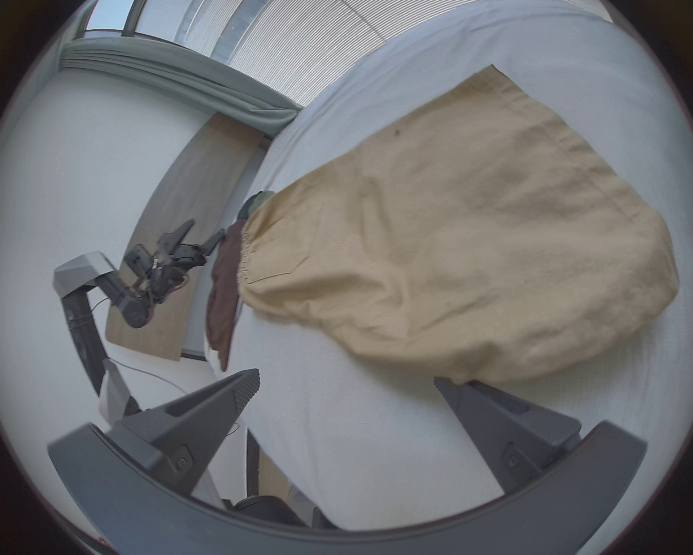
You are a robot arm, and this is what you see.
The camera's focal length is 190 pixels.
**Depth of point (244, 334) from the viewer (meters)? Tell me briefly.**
Point (244, 334) appears at a camera distance of 0.353 meters.

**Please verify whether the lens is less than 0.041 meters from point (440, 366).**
nope

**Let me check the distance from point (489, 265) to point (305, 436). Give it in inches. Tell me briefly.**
The segment joining point (489, 265) and point (305, 436) has a length of 8.9 inches.

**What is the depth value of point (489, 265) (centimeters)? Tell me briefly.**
In camera coordinates, point (489, 265) has a depth of 9.6 centimeters.

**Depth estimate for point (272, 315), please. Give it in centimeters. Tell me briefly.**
The camera sees point (272, 315) at a depth of 27.8 centimeters.

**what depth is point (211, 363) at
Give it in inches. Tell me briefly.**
From where the picture was taken, point (211, 363) is about 21.9 inches away.

